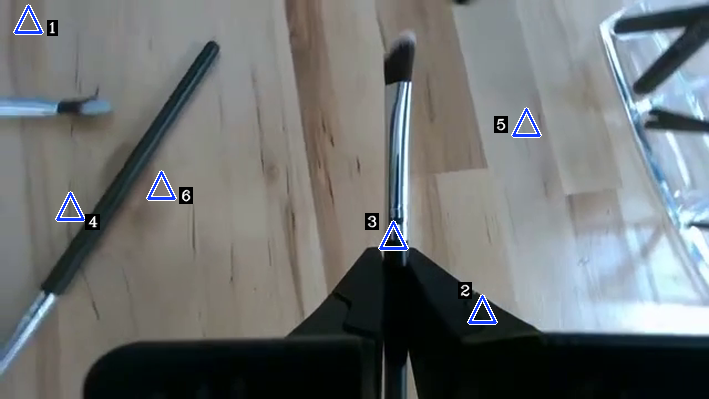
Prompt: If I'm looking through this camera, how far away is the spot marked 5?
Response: ~18.9 cm.

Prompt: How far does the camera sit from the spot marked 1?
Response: ~12.7 cm.

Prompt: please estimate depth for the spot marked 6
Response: ~13.0 cm.

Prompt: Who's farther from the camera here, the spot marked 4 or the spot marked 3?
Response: The spot marked 4.

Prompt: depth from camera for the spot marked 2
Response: ~6.8 cm.

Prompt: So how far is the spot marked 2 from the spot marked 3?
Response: ~3.0 cm.

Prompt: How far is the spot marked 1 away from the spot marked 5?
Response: ~21.7 cm.

